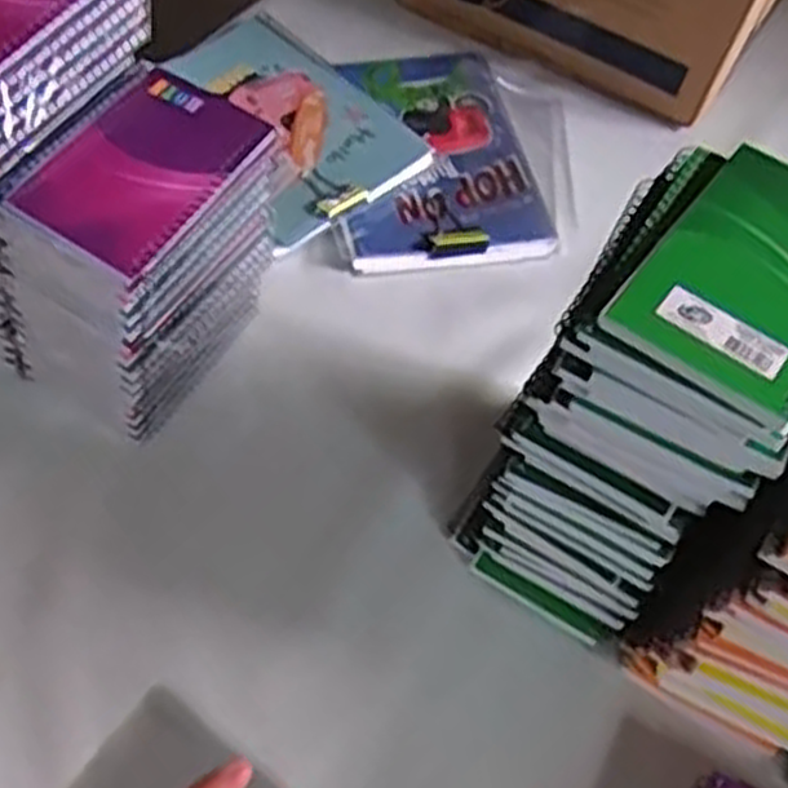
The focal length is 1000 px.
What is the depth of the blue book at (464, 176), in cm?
77.2
